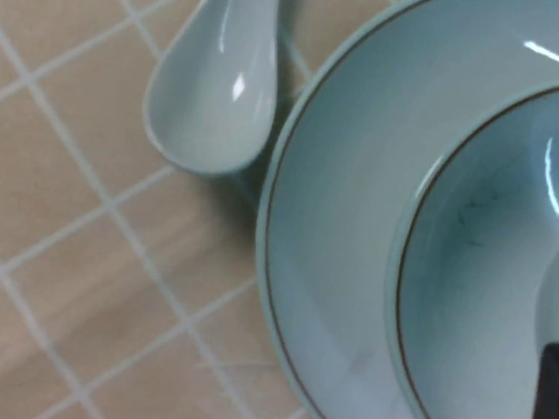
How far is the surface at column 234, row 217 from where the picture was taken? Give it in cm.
23.1 cm.
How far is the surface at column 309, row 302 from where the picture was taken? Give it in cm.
22.2 cm.
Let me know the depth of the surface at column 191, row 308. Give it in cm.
23.0 cm.
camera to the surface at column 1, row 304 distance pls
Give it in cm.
22.7 cm.
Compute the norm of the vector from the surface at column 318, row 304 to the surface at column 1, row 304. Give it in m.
0.102 m.
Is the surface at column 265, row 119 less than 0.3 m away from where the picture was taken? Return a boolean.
True
